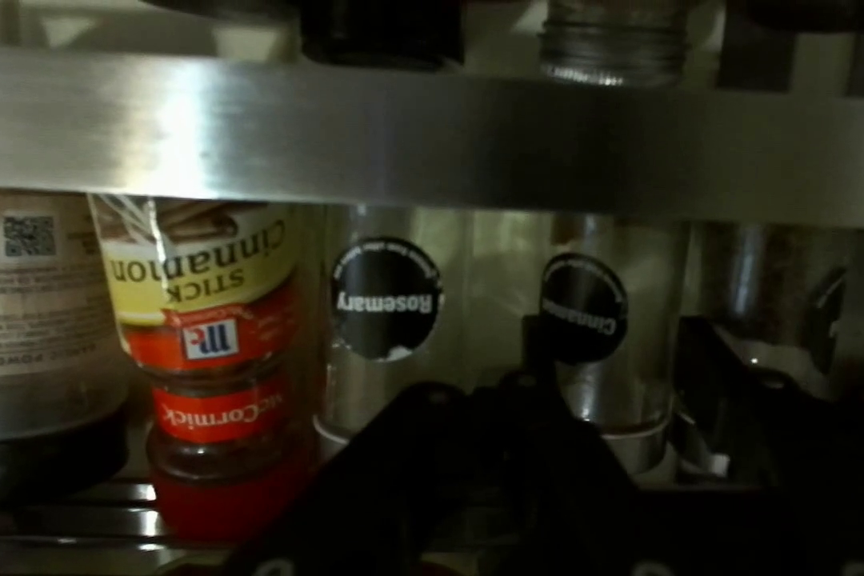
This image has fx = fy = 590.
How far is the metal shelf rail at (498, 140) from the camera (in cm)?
10.6
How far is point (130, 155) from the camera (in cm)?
10.6
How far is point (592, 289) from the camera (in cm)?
15.9
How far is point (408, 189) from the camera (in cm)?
11.0
